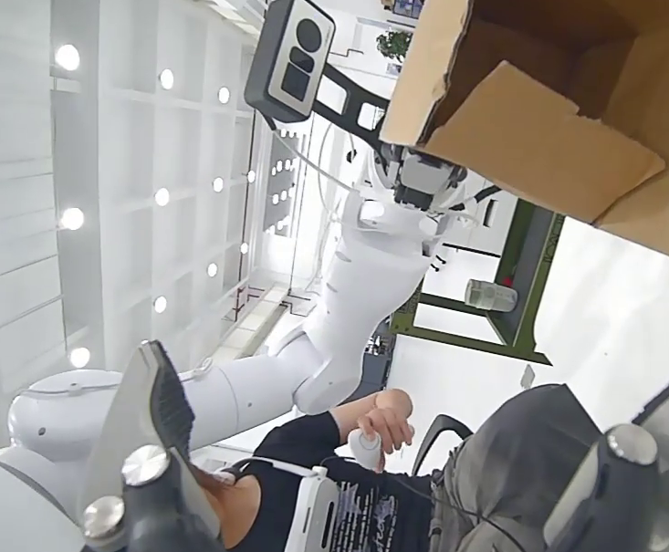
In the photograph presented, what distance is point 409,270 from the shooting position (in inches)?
16.85

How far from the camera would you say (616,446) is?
0.068 m

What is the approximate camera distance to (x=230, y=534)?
671 mm

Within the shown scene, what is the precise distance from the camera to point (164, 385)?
10.5 centimetres

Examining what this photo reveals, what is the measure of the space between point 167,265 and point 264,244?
1.766 m

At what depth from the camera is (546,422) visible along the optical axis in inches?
21.72

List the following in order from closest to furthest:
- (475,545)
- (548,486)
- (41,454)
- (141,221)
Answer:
(41,454)
(548,486)
(475,545)
(141,221)

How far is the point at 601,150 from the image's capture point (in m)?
0.138

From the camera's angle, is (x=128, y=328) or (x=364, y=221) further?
(x=128, y=328)

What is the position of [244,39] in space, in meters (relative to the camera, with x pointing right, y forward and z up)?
(-1.273, 6.493, 3.267)

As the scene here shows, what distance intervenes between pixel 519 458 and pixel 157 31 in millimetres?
5757

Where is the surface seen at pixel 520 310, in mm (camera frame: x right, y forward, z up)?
(486, 1119, -91)

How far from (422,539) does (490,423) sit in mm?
261

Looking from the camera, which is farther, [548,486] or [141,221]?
[141,221]

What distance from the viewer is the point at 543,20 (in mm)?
165

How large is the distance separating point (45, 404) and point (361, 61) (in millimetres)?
6428

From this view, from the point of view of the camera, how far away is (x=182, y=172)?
5856 millimetres

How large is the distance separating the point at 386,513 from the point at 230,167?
6410 millimetres

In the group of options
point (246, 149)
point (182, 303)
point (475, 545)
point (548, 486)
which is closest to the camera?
point (548, 486)

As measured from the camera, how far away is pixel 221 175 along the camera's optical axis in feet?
21.336

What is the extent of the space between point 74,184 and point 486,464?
5.073m

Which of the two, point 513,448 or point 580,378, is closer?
point 580,378

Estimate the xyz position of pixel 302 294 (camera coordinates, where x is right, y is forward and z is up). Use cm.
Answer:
(-56.6, 713.8, -29.9)
